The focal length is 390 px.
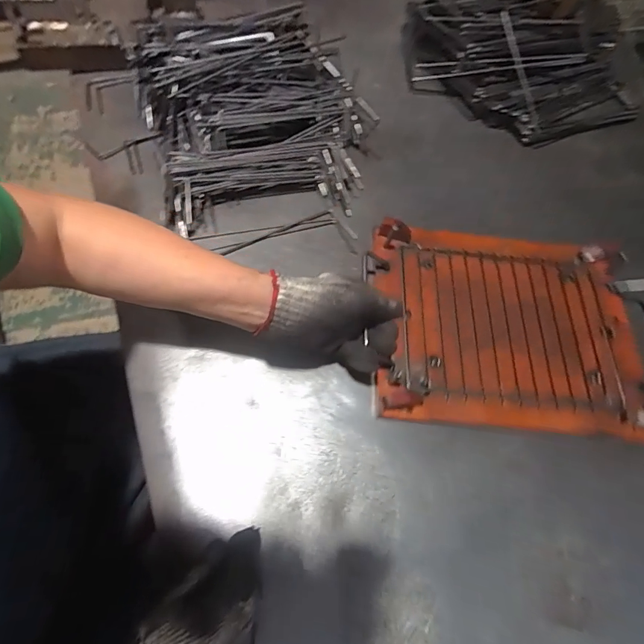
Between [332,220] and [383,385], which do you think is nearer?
[383,385]

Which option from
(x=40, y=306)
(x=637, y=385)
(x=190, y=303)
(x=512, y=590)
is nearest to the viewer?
(x=190, y=303)

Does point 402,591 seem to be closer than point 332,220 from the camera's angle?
Yes

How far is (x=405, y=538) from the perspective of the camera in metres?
0.369

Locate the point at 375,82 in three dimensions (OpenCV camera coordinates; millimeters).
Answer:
(81, -387, 662)

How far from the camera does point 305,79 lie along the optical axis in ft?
1.817

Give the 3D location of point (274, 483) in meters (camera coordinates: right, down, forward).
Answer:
(-0.048, 0.160, 0.372)

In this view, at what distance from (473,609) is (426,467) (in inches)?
4.96

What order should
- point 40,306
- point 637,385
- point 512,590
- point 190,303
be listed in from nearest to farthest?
point 190,303 < point 512,590 < point 637,385 < point 40,306

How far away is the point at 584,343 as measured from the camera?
1.603 ft

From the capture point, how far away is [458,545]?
0.373 meters

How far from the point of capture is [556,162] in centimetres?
63.8

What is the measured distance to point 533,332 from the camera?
1.592 ft

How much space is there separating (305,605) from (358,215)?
0.443m

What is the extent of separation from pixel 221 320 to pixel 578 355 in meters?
0.411

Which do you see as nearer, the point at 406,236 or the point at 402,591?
the point at 402,591

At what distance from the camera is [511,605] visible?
1.177 ft

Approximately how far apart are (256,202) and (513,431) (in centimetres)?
40.8

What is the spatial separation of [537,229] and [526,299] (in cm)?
13.5

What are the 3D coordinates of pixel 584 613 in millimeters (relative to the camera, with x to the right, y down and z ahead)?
(238, 269, 367)

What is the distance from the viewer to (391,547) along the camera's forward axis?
364mm

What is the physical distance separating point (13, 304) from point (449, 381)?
1.272 metres

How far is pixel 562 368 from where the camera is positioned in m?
0.468
